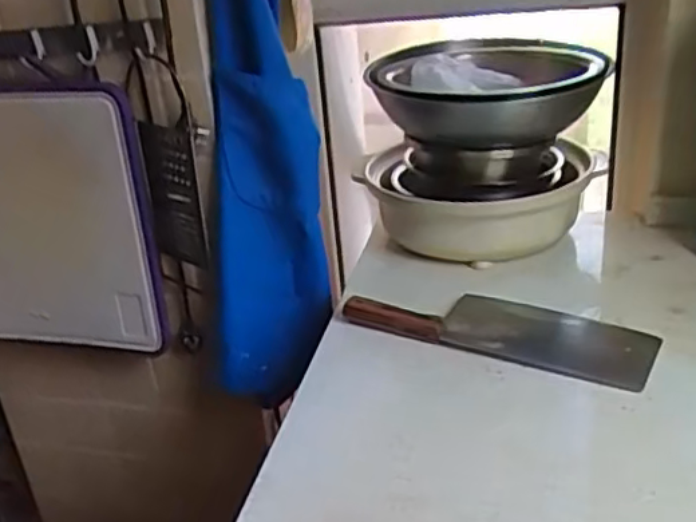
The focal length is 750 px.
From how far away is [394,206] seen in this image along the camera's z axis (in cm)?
97.6

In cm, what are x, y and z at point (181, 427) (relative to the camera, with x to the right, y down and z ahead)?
(-25.5, 25.5, 113.7)

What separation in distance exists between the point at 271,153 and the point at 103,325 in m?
0.35

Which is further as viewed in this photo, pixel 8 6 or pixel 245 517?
pixel 8 6

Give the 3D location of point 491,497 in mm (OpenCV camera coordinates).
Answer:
(116, 192, 615)

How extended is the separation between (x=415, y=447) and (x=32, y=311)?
24.79 inches

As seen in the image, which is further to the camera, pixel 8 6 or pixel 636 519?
pixel 8 6

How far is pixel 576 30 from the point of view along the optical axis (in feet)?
3.69

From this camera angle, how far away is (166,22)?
0.83 meters

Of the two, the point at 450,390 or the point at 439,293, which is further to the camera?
the point at 439,293

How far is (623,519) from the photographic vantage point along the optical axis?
1.901 ft

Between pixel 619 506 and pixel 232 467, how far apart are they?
2.189 ft

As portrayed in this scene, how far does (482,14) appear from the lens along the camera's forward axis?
3.642 ft

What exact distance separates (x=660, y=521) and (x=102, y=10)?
757 mm

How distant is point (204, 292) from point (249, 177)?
171 mm

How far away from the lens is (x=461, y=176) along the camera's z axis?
966 mm

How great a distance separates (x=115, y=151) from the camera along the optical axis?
2.947ft

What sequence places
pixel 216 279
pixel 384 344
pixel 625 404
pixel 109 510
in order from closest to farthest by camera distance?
pixel 625 404
pixel 384 344
pixel 216 279
pixel 109 510

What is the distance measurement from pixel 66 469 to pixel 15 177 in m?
0.54

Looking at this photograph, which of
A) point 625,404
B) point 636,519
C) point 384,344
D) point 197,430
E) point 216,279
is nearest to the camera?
point 636,519

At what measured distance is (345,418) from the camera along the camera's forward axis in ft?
2.39

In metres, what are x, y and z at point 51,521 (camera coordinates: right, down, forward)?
(-0.529, 0.465, 1.319)

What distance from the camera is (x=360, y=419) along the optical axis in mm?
728
